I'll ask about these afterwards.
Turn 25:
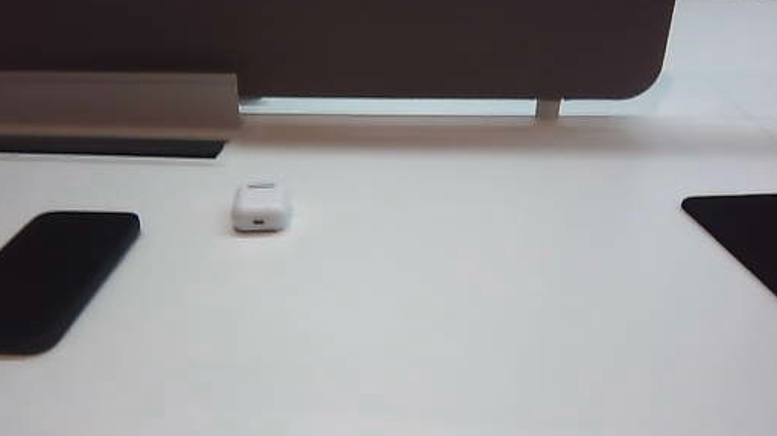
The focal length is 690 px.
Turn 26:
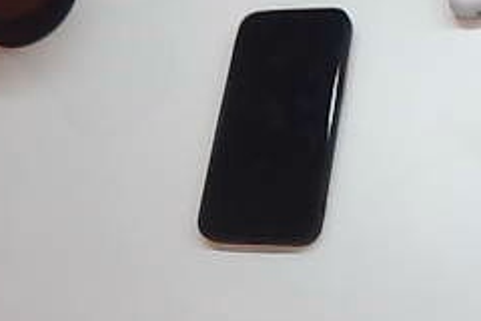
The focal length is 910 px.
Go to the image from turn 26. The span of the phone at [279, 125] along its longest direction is 16.4 cm.
